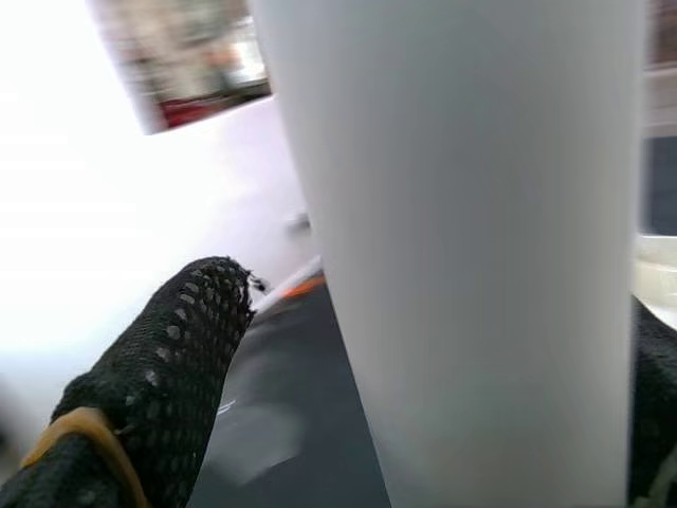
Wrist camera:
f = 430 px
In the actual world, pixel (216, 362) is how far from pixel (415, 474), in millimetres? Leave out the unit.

38

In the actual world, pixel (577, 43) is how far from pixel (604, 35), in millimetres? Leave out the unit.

3

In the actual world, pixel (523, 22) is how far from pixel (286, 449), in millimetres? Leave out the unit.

290

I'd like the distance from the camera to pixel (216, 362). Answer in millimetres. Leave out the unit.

77

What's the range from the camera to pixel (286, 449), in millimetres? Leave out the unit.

284

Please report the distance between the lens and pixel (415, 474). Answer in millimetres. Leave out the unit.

66

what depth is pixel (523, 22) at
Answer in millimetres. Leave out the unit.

48

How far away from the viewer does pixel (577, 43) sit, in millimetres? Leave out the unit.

48

